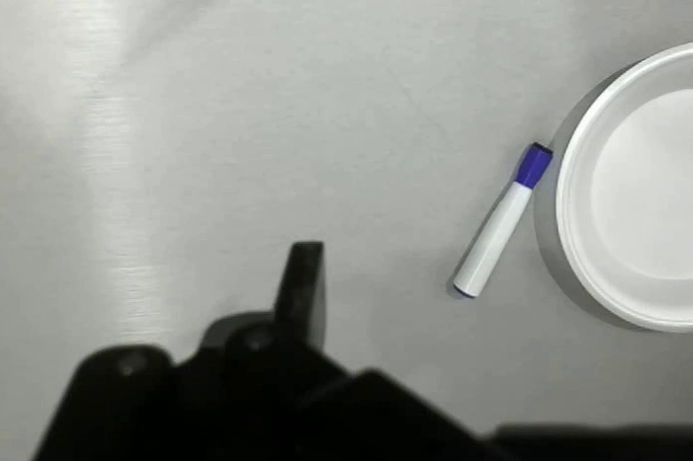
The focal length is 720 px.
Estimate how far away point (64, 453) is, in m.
0.090
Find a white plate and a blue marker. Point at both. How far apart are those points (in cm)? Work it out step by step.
White plate: pixel (685, 185), depth ≈ 57.0 cm
Blue marker: pixel (497, 235), depth ≈ 55.8 cm
Difference in the image plane ≈ 15.4 cm
Depth difference = 57.0 - 55.8 = 1.2 cm
Total distance = √(difference in the image plane² + depth difference²) = √(15.4² + 1.2²) = 15.4 cm
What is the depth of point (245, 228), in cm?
54.6
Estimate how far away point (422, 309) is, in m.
0.574
